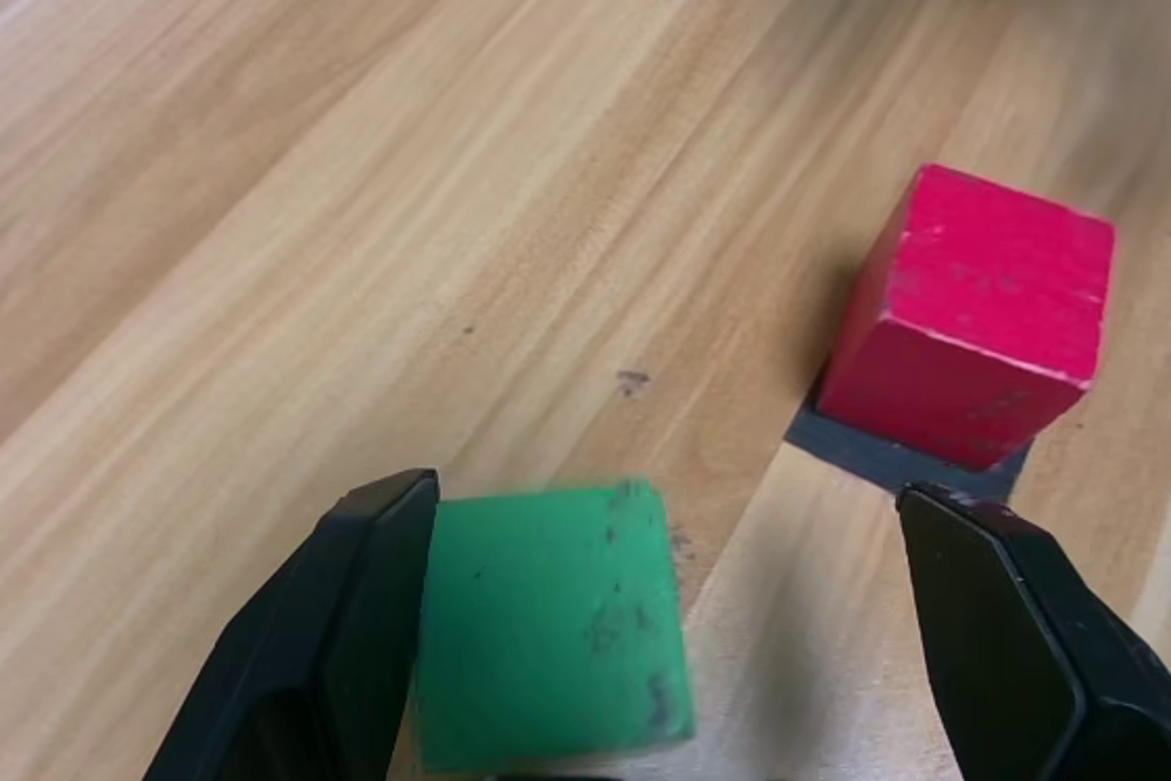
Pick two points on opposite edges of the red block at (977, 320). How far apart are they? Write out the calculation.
Actual size ≈ 5.5 cm
Opposite edges: (933, 453), (1020, 192)
Size in pixels = √((1020 − 933)² + (453 − 192)²) = 275 px
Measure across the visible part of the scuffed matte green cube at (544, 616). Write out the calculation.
Actual size ≈ 3.9 cm
Opposite edges: (532, 496), (559, 756)
Size in pixels = √((559 − 532)² + (756 − 496)²) = 261 px
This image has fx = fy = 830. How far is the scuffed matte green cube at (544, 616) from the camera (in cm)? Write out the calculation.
Depth = focal length × actual size / size in pixels = 830 × 3.9 / 261 = 12.4 cm
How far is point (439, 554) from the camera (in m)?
0.12
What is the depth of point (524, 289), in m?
0.19
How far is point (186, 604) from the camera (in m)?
0.16
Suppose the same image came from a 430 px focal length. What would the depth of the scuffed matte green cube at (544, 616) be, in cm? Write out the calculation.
Depth = focal length × actual size / size in pixels = 430 × 3.9 / 261 = 6.4 cm
